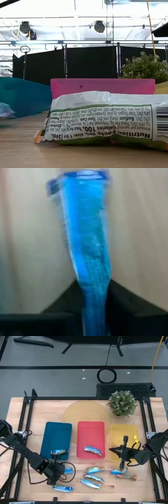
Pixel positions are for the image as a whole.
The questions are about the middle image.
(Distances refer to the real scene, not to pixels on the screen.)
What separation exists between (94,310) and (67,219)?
0.048 meters

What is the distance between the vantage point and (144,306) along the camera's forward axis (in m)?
0.063

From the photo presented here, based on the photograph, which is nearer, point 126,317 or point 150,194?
point 126,317

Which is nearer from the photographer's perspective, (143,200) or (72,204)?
(72,204)

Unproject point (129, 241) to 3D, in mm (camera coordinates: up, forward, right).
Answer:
(8, 106, 31)

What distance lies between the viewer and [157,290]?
0.346 feet

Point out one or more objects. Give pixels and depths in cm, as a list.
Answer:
- blue bar (86,261): 7.6 cm

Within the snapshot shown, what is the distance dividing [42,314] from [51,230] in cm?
7.5

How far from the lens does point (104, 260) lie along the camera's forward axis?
0.257 feet

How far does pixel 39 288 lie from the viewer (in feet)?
0.333

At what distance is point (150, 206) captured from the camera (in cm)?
10.8

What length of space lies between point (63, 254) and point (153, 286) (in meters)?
0.066

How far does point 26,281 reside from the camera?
10.1 cm

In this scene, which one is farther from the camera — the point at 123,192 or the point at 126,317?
the point at 123,192

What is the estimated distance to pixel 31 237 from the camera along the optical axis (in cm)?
10.2

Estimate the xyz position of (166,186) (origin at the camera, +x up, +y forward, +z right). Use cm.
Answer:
(4.6, 10.9, 5.8)

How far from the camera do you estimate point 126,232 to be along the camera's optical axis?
0.347 ft

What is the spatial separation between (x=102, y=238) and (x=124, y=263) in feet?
0.114
